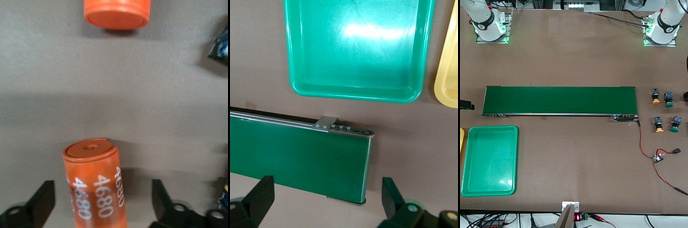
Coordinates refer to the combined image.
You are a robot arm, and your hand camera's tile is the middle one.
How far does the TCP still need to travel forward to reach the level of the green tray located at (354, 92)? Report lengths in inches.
7.8 inches ahead.
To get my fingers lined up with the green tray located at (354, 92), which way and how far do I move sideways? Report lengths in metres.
Should be 0.038 metres right.
